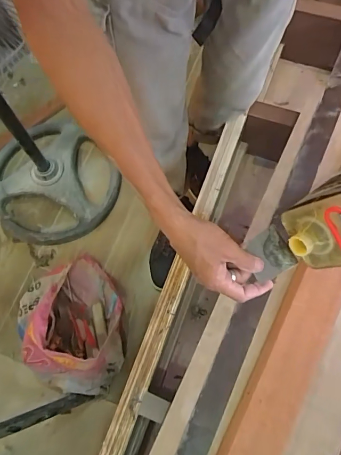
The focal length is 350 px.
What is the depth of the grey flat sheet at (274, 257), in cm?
45.9
